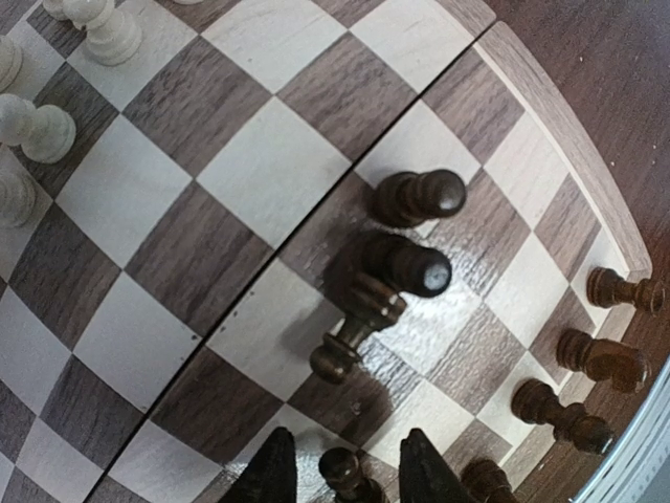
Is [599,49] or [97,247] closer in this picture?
[97,247]

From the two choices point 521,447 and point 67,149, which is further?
point 521,447

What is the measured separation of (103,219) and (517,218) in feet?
0.408

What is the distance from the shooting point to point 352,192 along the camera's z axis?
0.304 ft

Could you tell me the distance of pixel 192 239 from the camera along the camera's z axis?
8.4cm

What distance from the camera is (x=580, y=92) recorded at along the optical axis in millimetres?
142

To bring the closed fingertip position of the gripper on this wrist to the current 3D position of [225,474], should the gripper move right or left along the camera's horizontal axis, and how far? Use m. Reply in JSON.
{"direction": "left", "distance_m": 0.038}

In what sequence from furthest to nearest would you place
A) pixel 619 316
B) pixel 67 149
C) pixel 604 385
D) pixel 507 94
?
pixel 604 385, pixel 619 316, pixel 507 94, pixel 67 149

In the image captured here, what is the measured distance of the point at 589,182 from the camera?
114mm

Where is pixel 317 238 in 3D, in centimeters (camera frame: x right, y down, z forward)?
(-0.7, -0.6, 9.2)

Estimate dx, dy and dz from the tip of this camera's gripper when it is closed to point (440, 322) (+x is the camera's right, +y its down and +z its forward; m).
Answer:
(0.028, -0.035, 0.010)

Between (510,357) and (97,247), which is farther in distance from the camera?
(510,357)

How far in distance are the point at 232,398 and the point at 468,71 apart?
0.401 ft

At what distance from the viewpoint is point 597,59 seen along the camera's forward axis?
145 millimetres

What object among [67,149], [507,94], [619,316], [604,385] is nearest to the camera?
[67,149]

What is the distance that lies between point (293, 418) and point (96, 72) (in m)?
0.115

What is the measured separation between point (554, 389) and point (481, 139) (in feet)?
0.332

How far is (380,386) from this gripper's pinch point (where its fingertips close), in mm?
20

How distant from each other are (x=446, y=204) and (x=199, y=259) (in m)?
0.061

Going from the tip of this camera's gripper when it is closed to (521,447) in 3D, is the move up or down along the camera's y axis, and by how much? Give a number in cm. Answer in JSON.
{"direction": "down", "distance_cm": 2.4}

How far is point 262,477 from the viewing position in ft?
0.218

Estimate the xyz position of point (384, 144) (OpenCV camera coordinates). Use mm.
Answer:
(11, -33, 94)

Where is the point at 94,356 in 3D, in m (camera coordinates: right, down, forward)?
(-0.070, 0.026, 0.080)

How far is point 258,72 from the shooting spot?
0.084m

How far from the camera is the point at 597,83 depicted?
0.145 meters

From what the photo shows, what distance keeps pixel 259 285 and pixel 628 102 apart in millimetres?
232

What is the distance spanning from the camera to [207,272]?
86mm
